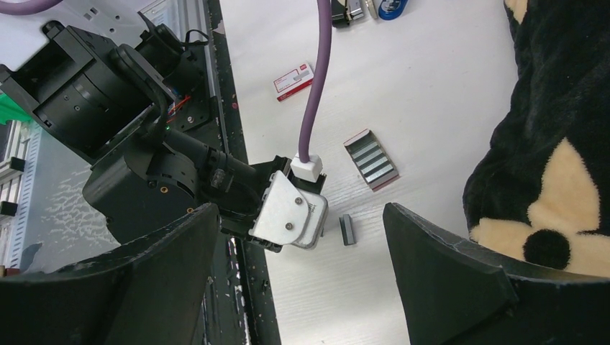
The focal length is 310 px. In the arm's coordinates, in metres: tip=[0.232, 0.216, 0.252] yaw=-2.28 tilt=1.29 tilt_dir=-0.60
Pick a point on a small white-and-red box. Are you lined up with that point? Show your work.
Small white-and-red box: at (295, 80)
Spot straight below the gripper: (373, 260)
Error right in the picture ≈ -0.096 m
Error up in the picture ≈ 0.272 m
Picture right, in the arm's axes = (cos(yaw), sin(yaw)) = (cos(-2.28), sin(-2.28)) = (-0.651, -0.759)
Picture up, in the arm's axes = (-sin(yaw), cos(yaw)) = (0.759, -0.651)
Move = error right × picture right + error up × picture up = -0.096 × (-0.651, -0.759) + 0.272 × (0.759, -0.651) = (0.269, -0.104) m
Target = tip + move = (0.232, 0.216) + (0.269, -0.104) = (0.501, 0.112) m
Distance to move = √(0.269² + (-0.104)²) = 0.288 m
Lined up (within 0.02 m)? 0.288 ≥ 0.02, so no
